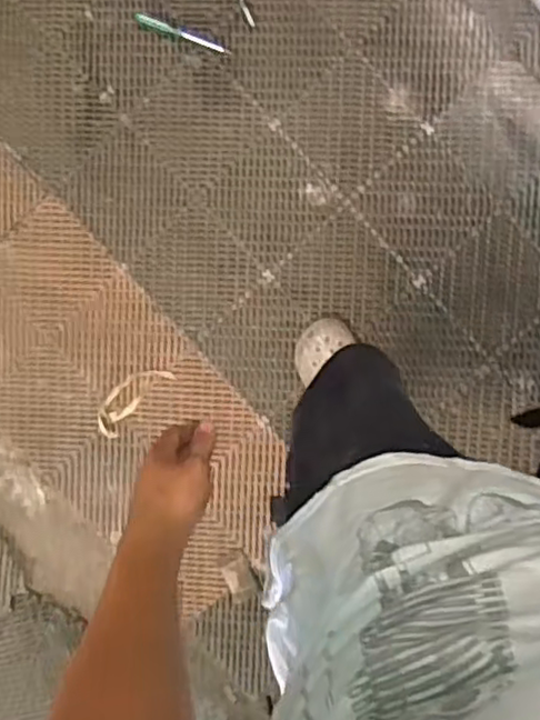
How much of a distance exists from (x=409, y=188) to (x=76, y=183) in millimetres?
629

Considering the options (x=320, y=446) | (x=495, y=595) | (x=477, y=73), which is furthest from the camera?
(x=477, y=73)

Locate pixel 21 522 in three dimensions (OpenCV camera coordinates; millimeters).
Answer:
(-497, 322, 1479)

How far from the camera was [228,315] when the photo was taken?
1.373m

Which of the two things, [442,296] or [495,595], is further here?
[442,296]

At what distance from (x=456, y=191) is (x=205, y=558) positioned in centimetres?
85.6

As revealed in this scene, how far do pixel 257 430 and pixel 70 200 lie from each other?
569 mm

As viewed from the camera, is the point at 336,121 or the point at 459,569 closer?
the point at 459,569

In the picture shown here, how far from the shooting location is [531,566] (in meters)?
0.377

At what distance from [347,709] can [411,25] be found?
1214mm

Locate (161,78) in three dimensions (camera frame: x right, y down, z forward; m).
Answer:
(-0.201, -0.523, 1.297)

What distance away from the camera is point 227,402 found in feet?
4.597

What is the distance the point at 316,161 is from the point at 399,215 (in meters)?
0.184

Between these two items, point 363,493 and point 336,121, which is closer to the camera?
point 363,493

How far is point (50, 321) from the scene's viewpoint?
1389 millimetres

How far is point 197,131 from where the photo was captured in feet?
4.312

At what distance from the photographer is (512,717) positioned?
0.270 meters

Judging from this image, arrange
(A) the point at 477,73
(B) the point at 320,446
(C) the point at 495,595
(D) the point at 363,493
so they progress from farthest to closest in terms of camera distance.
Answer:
1. (A) the point at 477,73
2. (B) the point at 320,446
3. (D) the point at 363,493
4. (C) the point at 495,595

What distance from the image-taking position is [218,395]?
1.397m

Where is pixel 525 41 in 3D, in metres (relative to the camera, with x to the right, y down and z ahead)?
(0.458, -0.571, 1.250)

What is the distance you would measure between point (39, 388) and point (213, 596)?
0.529 meters

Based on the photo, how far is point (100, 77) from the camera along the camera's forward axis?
130.2 cm

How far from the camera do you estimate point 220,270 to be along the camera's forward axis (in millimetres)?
1358
